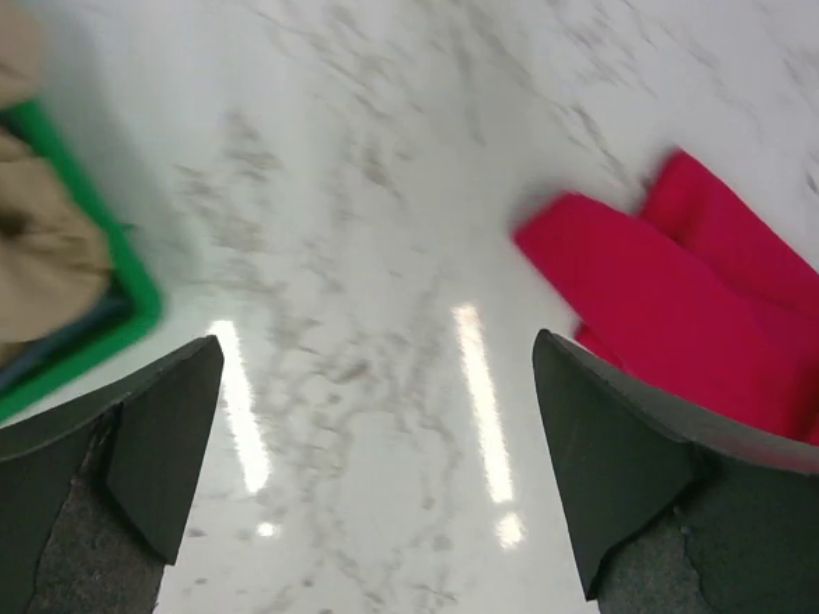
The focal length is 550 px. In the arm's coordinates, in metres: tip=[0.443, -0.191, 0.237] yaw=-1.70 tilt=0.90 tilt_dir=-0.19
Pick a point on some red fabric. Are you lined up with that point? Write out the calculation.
Red fabric: at (694, 299)
Where the gripper would land if lowered vertically: (353, 315)
Offset right in the image ≈ 0.233 m
Offset up in the image ≈ 0.008 m
Image right, in the arm's axes = (cos(yaw), sin(yaw)) = (cos(-1.70), sin(-1.70)) = (-0.129, -0.992)
Image up, in the arm's axes = (-sin(yaw), cos(yaw)) = (0.992, -0.129)
Move = offset right × image right + offset up × image up = 0.233 × (-0.129, -0.992) + 0.008 × (0.992, -0.129) = (-0.022, -0.232) m
Target = tip + move = (0.443, -0.191) + (-0.022, -0.232) = (0.421, -0.423) m
Length of the move = √((-0.022)² + (-0.232)²) = 0.233 m
Lined up (within 0.02 m)? 0.233 ≥ 0.02, so no
